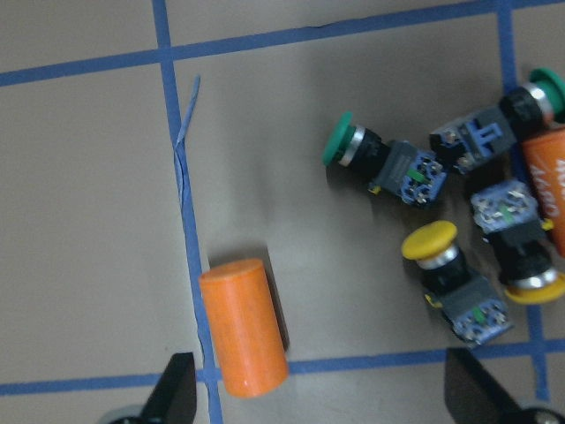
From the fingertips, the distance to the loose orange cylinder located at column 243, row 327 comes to 11.7 centimetres.
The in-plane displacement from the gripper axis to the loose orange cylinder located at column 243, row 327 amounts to 4.0 centimetres left and 2.9 centimetres down.
